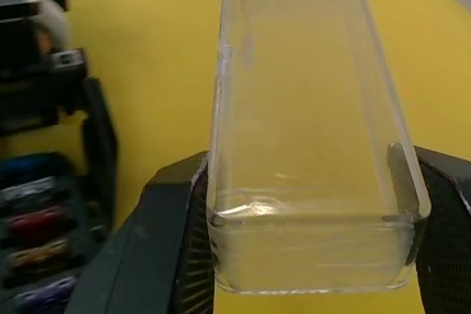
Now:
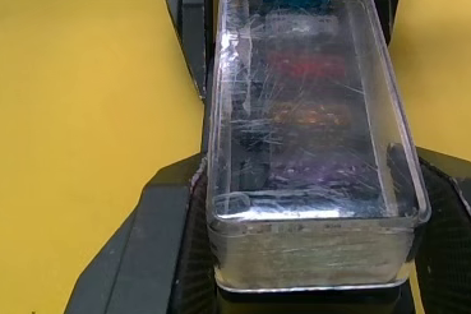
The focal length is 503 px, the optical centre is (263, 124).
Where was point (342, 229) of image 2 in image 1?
moved
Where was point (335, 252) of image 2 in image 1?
moved
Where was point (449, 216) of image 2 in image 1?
on the gripper
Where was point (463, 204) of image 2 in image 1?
on the gripper
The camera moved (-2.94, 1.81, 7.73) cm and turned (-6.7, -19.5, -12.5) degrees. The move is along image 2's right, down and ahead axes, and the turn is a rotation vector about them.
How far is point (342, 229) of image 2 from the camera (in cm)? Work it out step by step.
Match in image 1: it moved, so can't triangulate
Estimated depth ≈ 8.0 cm
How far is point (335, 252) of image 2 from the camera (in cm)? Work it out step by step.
Match in image 1: it moved, so can't triangulate
Estimated depth ≈ 8.4 cm
